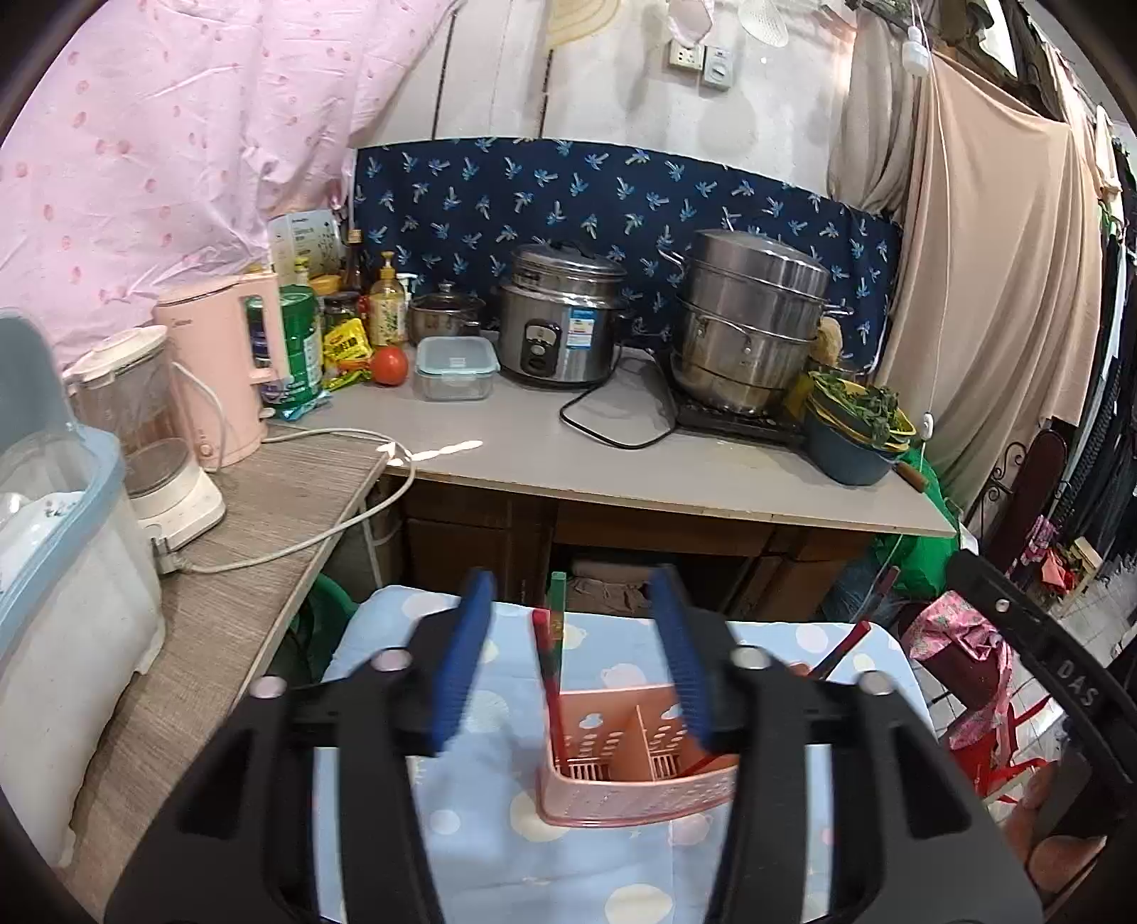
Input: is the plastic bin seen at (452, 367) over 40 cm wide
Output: no
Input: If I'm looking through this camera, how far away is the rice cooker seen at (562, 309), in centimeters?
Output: 75.3 cm
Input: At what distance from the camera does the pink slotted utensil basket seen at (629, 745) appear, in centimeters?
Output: 25.7 cm
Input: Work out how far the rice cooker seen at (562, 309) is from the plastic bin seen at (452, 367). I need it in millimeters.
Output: 221 mm
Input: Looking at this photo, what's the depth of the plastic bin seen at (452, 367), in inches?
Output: 28.6 in
